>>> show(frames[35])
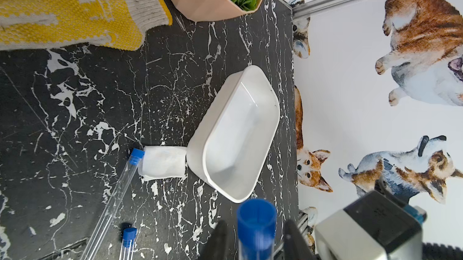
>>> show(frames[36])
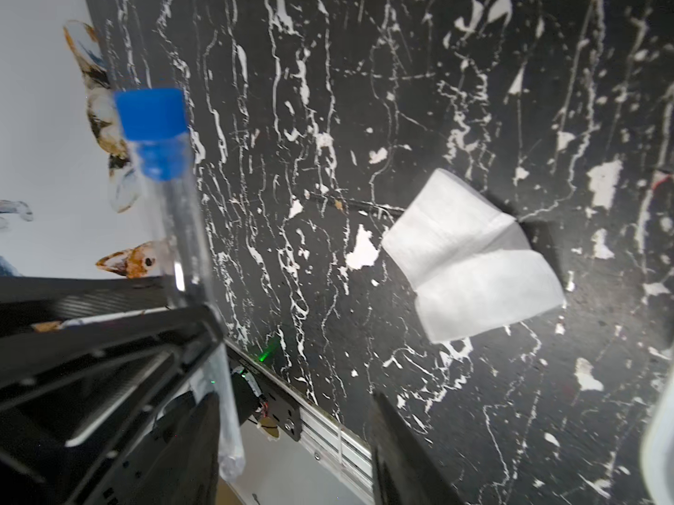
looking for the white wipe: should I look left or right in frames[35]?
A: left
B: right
A
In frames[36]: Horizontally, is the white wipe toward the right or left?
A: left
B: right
B
